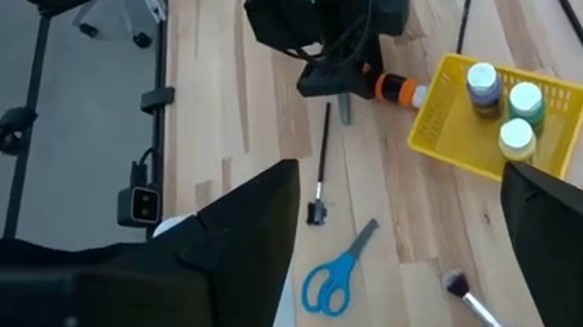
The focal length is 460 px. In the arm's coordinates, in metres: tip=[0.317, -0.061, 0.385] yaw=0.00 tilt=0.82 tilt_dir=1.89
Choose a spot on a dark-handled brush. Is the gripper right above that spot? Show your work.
Dark-handled brush: at (457, 287)
Where the gripper would land: (496, 266)
Error right in the image ~ -0.039 m
Error up in the image ~ -0.019 m
Image right, in the arm's axes = (cos(yaw), sin(yaw)) = (cos(0.00), sin(0.00)) = (1.000, 0.000)
Image up, in the arm's axes = (-sin(yaw), cos(yaw)) = (0.000, 1.000)
Move = error right * image right + error up * image up = -0.039 * (1.000, 0.000) + (-0.019) * (0.000, 1.000) = (-0.039, -0.019) m
Goal = tip + move = (0.317, -0.061) + (-0.039, -0.019) = (0.278, -0.080) m
Length of the move = sqrt((-0.039)**2 + (-0.019)**2) = 0.043 m
Lined up (within 0.02 m)? 0.043 >= 0.02, so no
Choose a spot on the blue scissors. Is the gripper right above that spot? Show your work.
Blue scissors: at (339, 267)
Where the gripper would land: (496, 266)
Error right in the image ~ -0.169 m
Error up in the image ~ 0.002 m
Image right, in the arm's axes = (cos(yaw), sin(yaw)) = (cos(0.00), sin(0.00)) = (1.000, 0.000)
Image up, in the arm's axes = (-sin(yaw), cos(yaw)) = (0.000, 1.000)
Move = error right * image right + error up * image up = -0.169 * (1.000, 0.000) + 0.002 * (0.000, 1.000) = (-0.169, 0.002) m
Goal = tip + move = (0.317, -0.061) + (-0.169, 0.002) = (0.148, -0.059) m
Length of the move = sqrt((-0.169)**2 + 0.002**2) = 0.169 m
Lined up (within 0.02 m)? 0.169 >= 0.02, so no
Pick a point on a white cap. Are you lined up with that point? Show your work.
White cap: at (524, 97)
Where the gripper would land: (496, 266)
Error right in the image ~ 0.046 m
Error up in the image ~ 0.136 m
Image right, in the arm's axes = (cos(yaw), sin(yaw)) = (cos(0.00), sin(0.00)) = (1.000, 0.000)
Image up, in the arm's axes = (-sin(yaw), cos(yaw)) = (0.000, 1.000)
Move = error right * image right + error up * image up = 0.046 * (1.000, 0.000) + 0.136 * (0.000, 1.000) = (0.046, 0.136) m
Goal = tip + move = (0.317, -0.061) + (0.046, 0.136) = (0.363, 0.075) m
Length of the move = sqrt(0.046**2 + 0.136**2) = 0.144 m
Lined up (within 0.02 m)? 0.144 >= 0.02, so no
